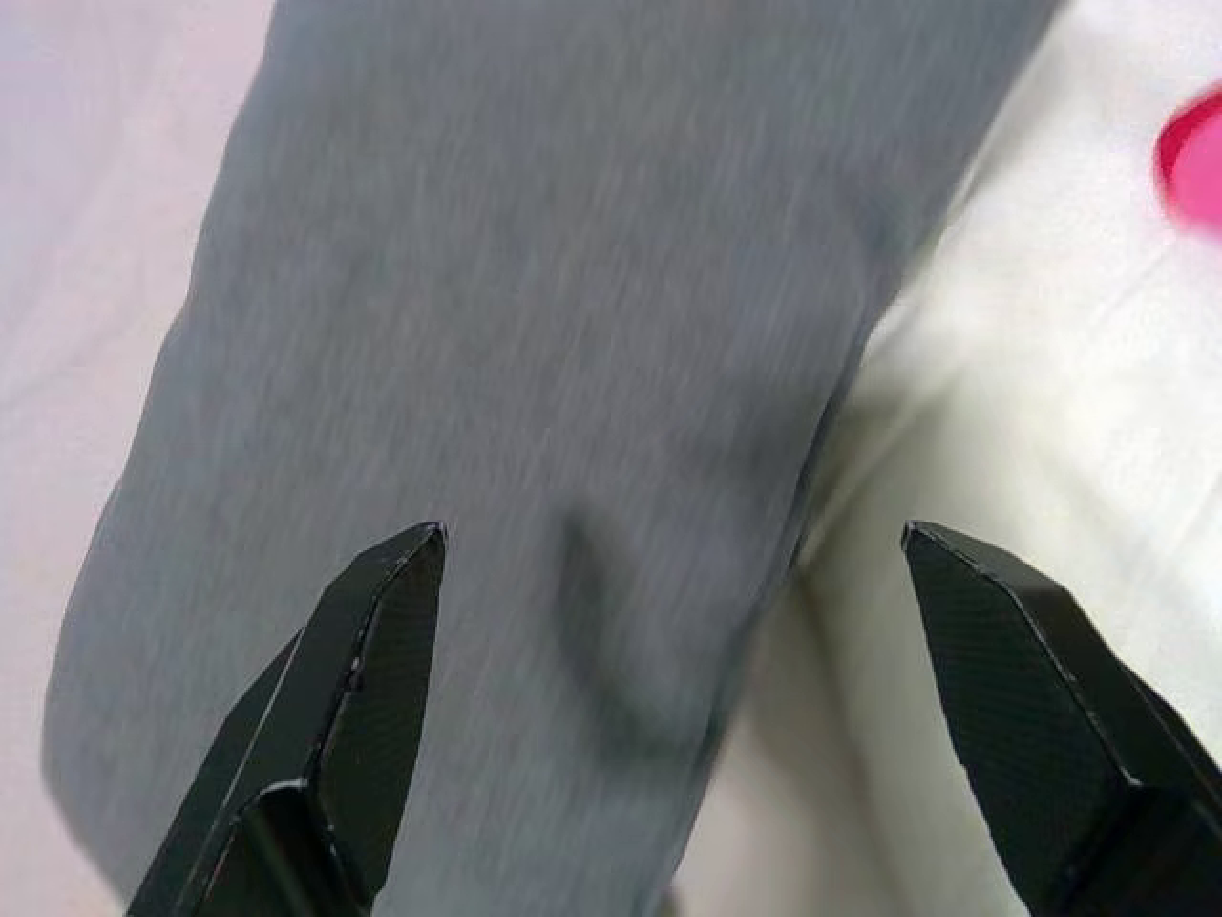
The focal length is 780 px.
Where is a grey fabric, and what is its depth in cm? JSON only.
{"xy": [548, 266], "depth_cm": 17.2}
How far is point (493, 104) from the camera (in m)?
0.18
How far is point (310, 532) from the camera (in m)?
0.17
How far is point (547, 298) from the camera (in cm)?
17.1
